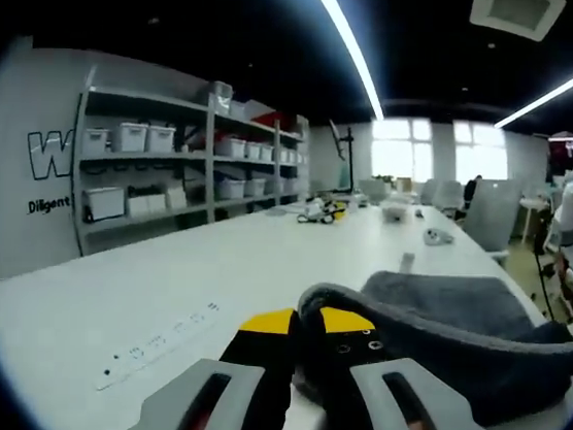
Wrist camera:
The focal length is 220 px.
camera range to the spot at (223, 117) (feet):
8.2
measured depth of the spot at (407, 240) (feet):
2.2
real distance the white table at (177, 286) to the spot at (407, 240) (feet):
2.4
lens-to-white table at (177, 286) distance (feet):
1.4
